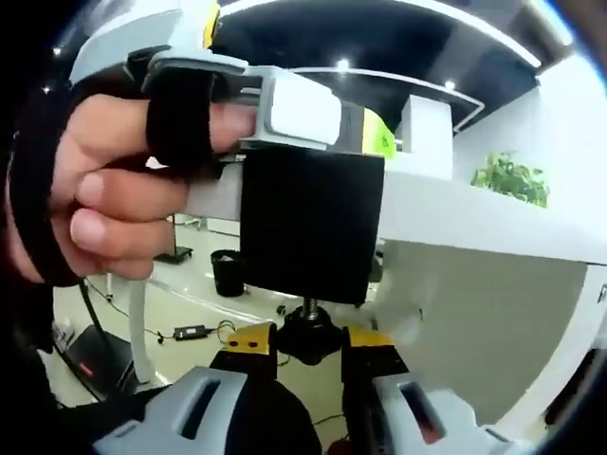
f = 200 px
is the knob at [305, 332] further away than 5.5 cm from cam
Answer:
Yes
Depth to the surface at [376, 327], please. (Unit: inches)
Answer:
41.7 in
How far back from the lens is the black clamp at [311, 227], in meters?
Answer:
0.066 m
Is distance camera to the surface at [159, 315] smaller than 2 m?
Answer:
Yes
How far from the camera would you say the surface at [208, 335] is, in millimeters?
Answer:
860 mm
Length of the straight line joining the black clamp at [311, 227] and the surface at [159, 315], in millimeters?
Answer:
1356 mm
